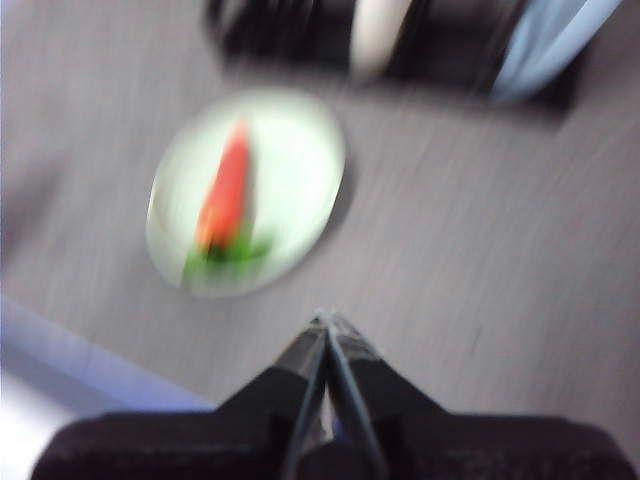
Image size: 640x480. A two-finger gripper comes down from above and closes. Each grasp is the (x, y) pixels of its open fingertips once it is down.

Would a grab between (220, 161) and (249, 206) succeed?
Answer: No

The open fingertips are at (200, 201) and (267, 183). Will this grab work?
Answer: Yes

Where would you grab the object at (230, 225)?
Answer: [[192, 212], [268, 206]]

